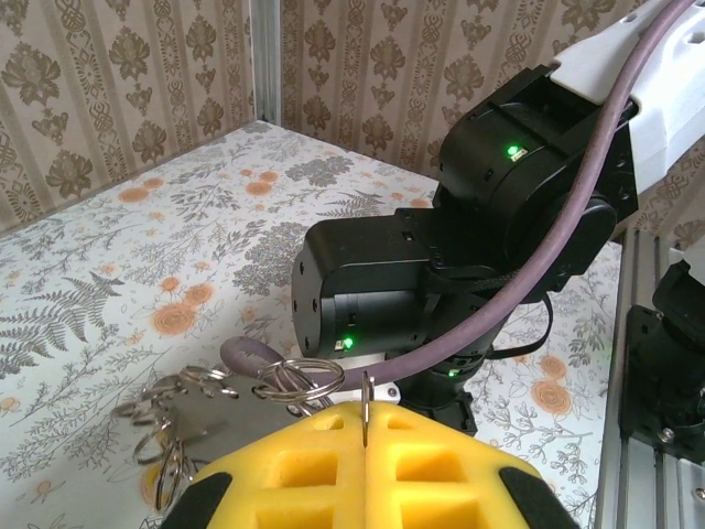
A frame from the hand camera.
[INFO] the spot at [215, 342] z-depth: 17.4 inches
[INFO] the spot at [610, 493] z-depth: 14.3 inches
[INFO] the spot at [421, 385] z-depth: 10.7 inches
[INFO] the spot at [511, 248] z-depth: 7.5 inches
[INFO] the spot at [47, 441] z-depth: 13.7 inches
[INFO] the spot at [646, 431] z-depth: 15.8 inches
